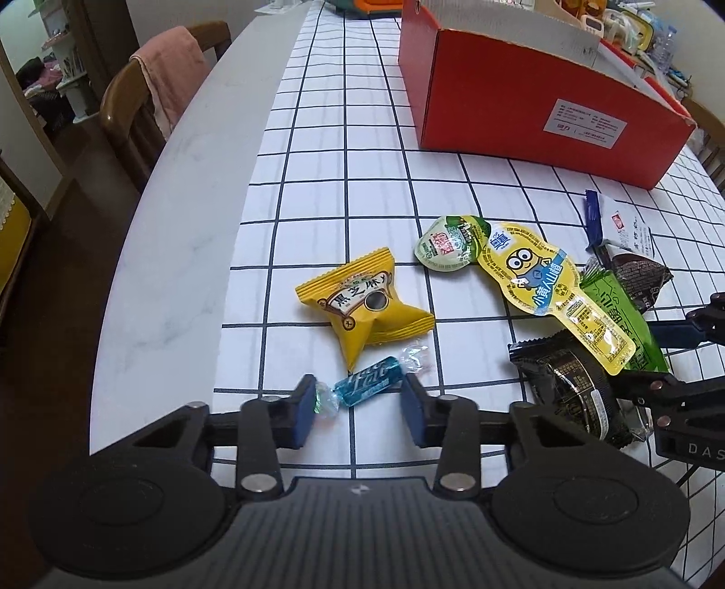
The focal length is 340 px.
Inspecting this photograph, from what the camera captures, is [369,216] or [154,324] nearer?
[154,324]

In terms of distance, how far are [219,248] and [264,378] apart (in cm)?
9.7

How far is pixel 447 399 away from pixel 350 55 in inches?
17.57

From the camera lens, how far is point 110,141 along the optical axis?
1.117 feet

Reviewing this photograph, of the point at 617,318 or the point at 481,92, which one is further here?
the point at 481,92

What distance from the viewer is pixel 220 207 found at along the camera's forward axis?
23.2 centimetres

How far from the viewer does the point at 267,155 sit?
259mm

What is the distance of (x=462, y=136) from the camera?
0.246 m

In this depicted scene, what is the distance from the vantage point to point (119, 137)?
0.346 m

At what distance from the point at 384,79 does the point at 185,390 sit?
36.5 cm

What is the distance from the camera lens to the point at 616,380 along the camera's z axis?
0.463 feet

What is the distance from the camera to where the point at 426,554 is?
0.041m

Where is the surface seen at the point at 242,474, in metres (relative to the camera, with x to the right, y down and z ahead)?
(-0.024, 0.036, 0.061)

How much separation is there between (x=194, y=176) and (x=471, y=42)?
239 mm

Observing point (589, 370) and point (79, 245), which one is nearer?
point (589, 370)

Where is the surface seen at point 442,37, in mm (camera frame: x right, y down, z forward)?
(56, -174, 169)

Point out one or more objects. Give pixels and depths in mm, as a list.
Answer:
- blue candy [368,386]: 163 mm
- checked tablecloth [317,181]: 242 mm
- yellow sesame packet [363,308]: 163 mm
- red box [535,109]: 208 mm

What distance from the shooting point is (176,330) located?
185 millimetres
